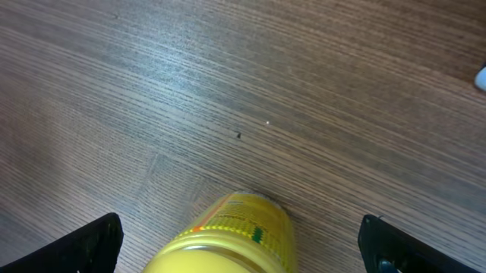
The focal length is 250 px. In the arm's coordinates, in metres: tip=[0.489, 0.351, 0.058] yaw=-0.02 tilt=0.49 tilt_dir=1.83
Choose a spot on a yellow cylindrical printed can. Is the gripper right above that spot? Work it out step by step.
Yellow cylindrical printed can: pixel (237, 241)
Where the gripper would land: (240, 225)
Offset right in the image ~ 0.001 m
Offset up in the image ~ -0.001 m
Image right, in the arm's axes = (cos(yaw), sin(yaw)) = (cos(-0.02), sin(-0.02)) = (1.000, -0.020)
Image up, in the arm's axes = (-sin(yaw), cos(yaw)) = (0.020, 1.000)
Move = offset right * image right + offset up * image up = 0.001 * (1.000, -0.020) + (-0.001) * (0.020, 1.000) = (0.001, -0.001) m
Target = tip + move = (0.489, 0.351) + (0.001, -0.001) = (0.490, 0.350) m
Length of the move = sqrt(0.001**2 + (-0.001)**2) = 0.001 m
Lined up (within 0.02 m)? 0.001 < 0.02, so yes
